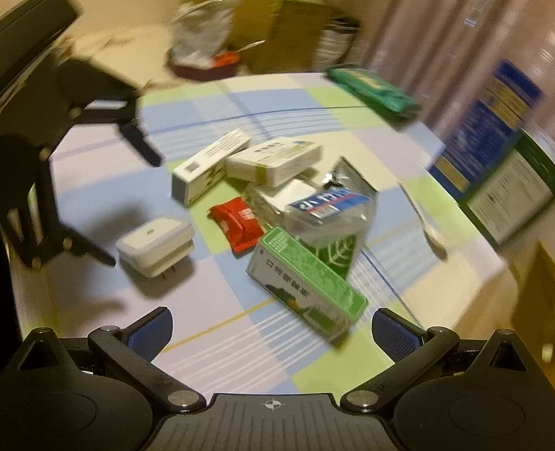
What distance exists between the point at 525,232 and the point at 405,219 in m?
0.243

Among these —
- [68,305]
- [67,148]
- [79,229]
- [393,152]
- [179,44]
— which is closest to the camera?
[68,305]

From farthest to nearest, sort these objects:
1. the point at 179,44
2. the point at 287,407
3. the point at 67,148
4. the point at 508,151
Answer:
the point at 179,44 > the point at 508,151 > the point at 67,148 > the point at 287,407

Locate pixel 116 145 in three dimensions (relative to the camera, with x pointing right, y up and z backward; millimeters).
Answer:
(-216, 110, -363)

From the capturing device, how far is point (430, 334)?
0.277 feet

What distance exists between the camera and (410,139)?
1.985ft

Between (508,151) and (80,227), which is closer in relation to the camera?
(80,227)

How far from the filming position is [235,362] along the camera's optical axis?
0.807 ft

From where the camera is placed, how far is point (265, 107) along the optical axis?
514 millimetres

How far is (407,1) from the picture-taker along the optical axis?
1.156m

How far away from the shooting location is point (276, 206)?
0.331 metres

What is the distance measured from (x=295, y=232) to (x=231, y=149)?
0.462ft

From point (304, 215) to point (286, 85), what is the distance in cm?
41.6

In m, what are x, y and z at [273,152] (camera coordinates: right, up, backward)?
(-0.005, 0.089, -0.367)

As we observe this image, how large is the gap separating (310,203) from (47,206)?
232 mm

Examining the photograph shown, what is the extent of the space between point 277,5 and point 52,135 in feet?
3.809

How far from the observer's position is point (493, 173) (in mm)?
428

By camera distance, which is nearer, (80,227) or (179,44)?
(80,227)

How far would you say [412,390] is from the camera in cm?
5.5

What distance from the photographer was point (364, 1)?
1.371 meters

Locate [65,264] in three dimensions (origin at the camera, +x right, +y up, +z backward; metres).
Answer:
(-0.211, -0.036, -0.249)

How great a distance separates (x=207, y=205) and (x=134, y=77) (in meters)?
0.958
